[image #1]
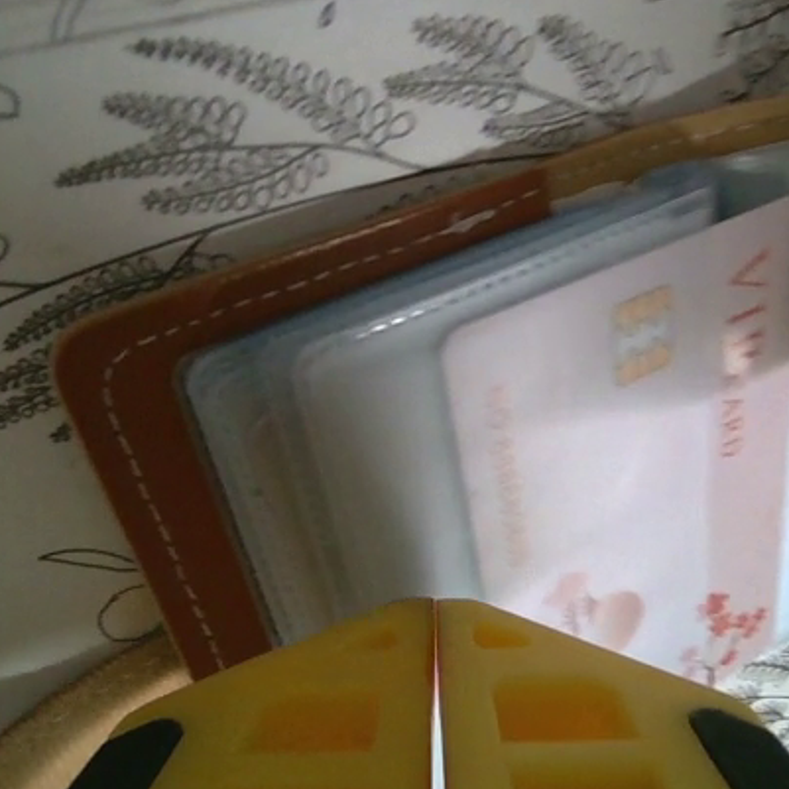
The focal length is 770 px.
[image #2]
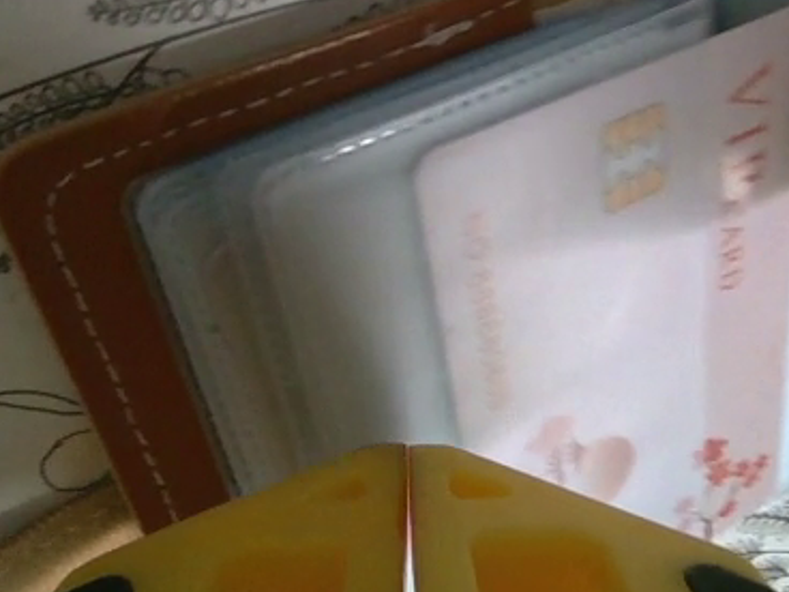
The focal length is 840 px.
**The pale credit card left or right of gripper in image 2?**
right

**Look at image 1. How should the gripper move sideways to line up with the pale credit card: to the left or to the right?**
right

